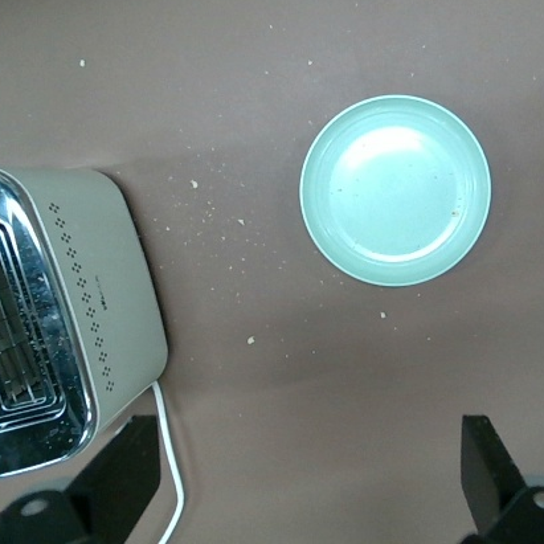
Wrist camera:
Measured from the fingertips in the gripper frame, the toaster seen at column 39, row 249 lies 225 mm left, 29 mm up and 230 mm forward.
